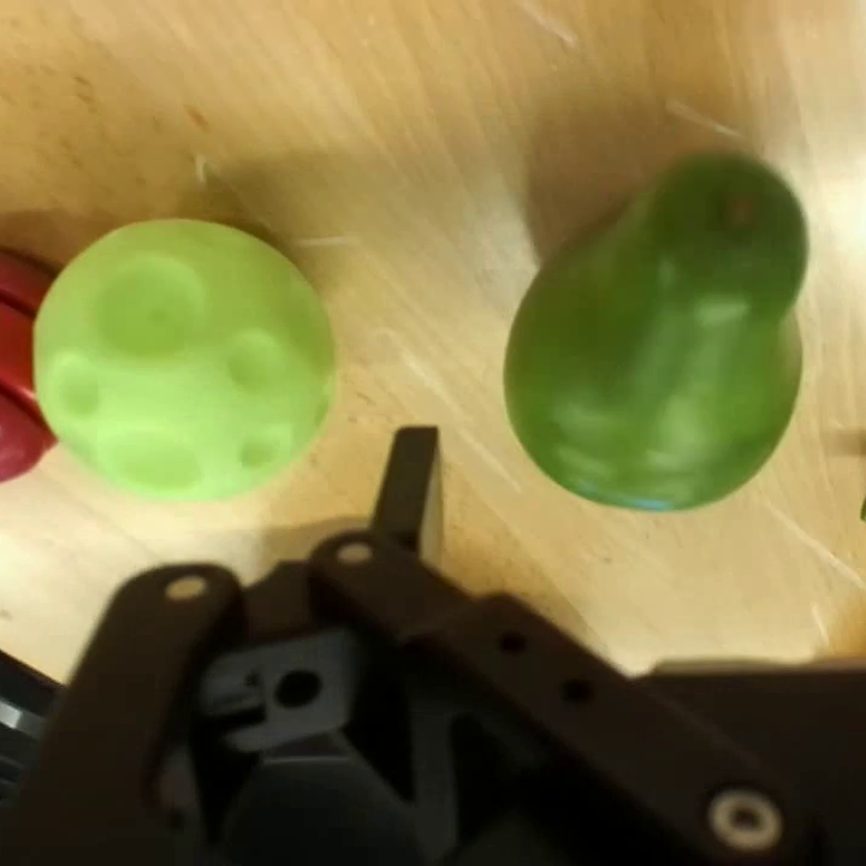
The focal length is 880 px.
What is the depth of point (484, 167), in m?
0.20
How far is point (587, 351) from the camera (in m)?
0.17
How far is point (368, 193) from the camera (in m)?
0.21
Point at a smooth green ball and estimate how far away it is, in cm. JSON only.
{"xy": [184, 365], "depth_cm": 17.6}
